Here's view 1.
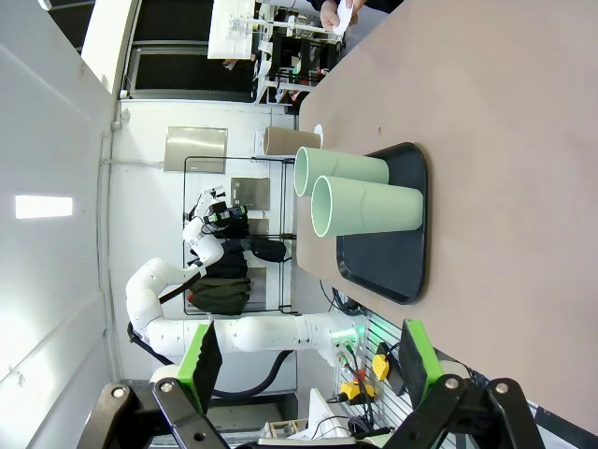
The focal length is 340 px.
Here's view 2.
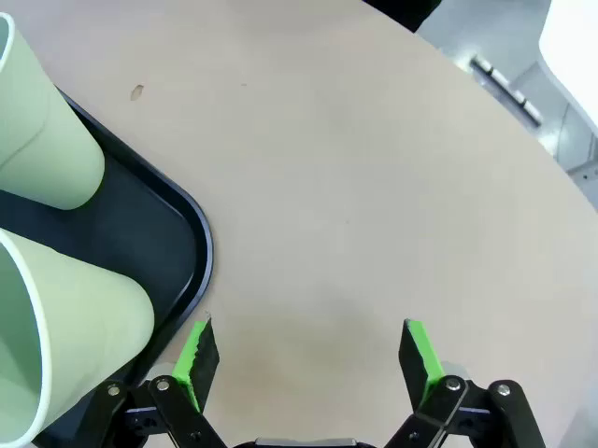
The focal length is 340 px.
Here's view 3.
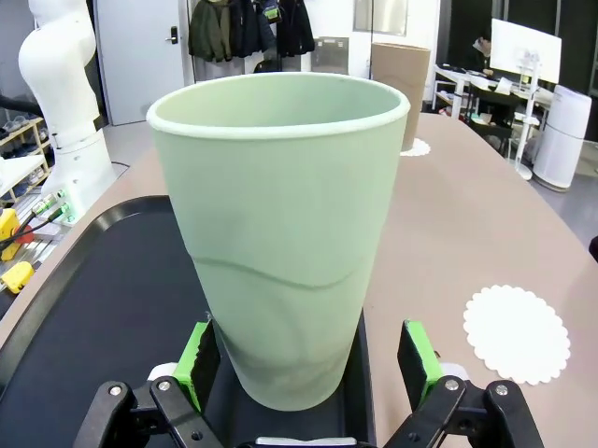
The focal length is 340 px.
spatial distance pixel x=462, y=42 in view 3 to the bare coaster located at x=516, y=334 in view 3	14 ft
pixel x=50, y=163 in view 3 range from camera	8 ft
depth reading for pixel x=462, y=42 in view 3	11 ft
